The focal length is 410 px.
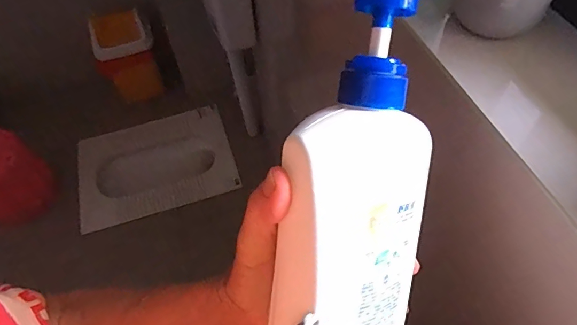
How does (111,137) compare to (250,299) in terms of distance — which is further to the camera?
(111,137)

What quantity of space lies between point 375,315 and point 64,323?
0.229 meters

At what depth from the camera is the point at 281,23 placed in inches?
47.44

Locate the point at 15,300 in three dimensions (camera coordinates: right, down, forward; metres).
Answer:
(-0.188, 0.095, 0.281)

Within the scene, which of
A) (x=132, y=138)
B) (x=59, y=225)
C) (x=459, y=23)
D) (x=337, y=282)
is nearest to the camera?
(x=337, y=282)

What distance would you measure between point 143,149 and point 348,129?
1535 millimetres

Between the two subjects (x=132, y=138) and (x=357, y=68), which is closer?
(x=357, y=68)

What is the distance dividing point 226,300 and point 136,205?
1358 mm

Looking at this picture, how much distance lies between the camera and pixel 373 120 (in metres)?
0.211

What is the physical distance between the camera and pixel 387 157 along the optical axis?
0.215 m

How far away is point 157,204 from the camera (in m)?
1.511

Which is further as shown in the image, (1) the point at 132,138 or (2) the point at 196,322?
(1) the point at 132,138

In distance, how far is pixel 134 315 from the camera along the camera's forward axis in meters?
0.285

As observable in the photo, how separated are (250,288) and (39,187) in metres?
1.453

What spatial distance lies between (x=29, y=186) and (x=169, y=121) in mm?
554

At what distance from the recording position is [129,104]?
1.842m

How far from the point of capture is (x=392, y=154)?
216mm

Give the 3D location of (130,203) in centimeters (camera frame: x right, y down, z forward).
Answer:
(-58.3, 15.1, 150.5)

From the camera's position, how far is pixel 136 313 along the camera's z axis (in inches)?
11.19

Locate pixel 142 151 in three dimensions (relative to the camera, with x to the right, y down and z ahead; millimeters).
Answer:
(-576, -45, 1611)

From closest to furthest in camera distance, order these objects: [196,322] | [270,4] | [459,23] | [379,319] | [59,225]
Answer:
[379,319] < [196,322] < [459,23] < [270,4] < [59,225]

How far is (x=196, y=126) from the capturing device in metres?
1.673

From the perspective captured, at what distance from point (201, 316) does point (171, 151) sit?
143.0 centimetres
